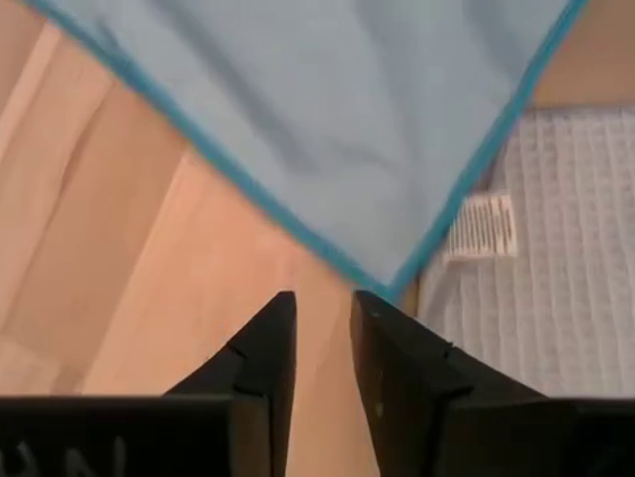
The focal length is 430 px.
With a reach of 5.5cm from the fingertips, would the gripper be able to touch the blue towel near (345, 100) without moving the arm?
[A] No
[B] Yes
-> A
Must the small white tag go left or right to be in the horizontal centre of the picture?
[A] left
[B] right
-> A
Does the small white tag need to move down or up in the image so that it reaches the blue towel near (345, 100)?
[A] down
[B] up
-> B
